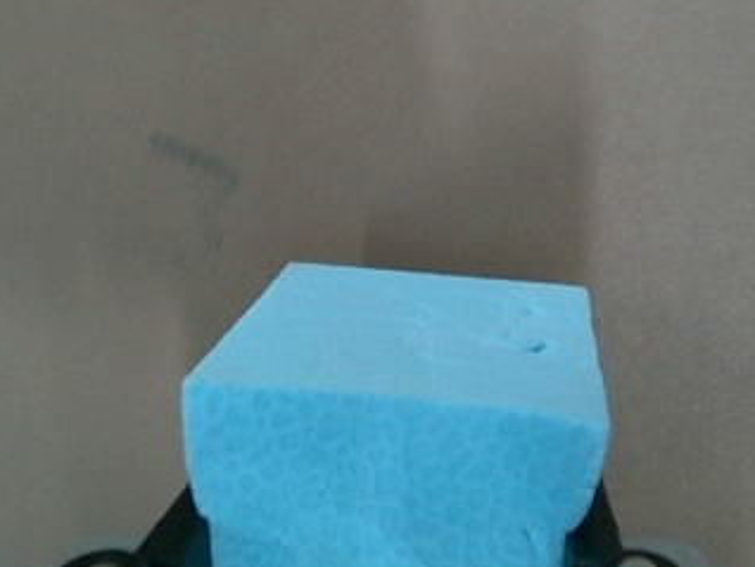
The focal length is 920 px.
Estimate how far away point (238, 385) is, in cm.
12.8
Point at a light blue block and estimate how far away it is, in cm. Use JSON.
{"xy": [400, 428], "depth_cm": 12.8}
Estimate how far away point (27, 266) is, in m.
0.194
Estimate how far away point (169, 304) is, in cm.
19.5
